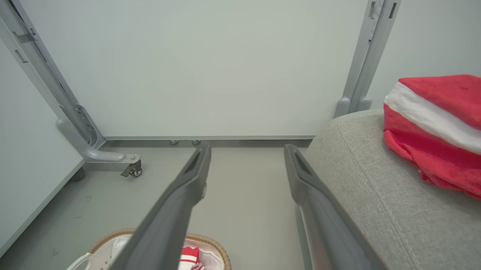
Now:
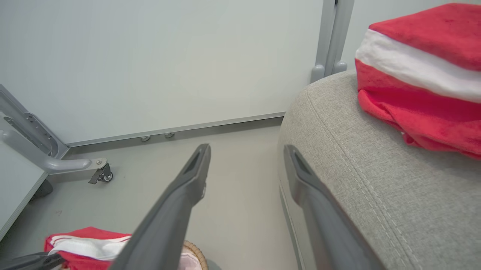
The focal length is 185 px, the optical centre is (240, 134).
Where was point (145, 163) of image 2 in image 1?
[171, 165]
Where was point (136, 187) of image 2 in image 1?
[161, 185]
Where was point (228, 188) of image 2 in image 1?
[247, 199]
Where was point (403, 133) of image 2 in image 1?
[419, 171]
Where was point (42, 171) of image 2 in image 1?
[81, 158]
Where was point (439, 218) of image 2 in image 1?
[443, 241]
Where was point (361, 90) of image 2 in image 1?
[387, 130]
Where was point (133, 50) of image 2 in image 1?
[183, 66]
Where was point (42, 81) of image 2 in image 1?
[98, 80]
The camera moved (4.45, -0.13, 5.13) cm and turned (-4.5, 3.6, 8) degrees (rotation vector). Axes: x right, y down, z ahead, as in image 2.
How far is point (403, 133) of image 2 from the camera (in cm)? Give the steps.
Match in image 1: (419, 171)
Lens distortion: too large to triangulate
Estimated depth ≈ 17.7 cm
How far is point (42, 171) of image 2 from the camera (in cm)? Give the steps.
Match in image 1: (81, 158)
Lens distortion: too large to triangulate
Estimated depth ≈ 57.0 cm
